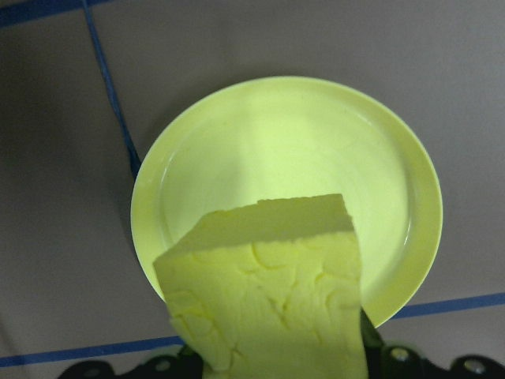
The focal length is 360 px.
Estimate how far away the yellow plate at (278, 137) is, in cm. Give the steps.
Actual size ≈ 20.0 cm
Edge pixels: (139, 173), (441, 215)
Apparent size = √((441 - 139)² + (215 - 173)²) = 305 px
Depth = focal length · actual size / apparent size = 360 · 20.0 / 305 = 23.6 cm
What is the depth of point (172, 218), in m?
0.254
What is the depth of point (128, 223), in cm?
25.7
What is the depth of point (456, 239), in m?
0.259
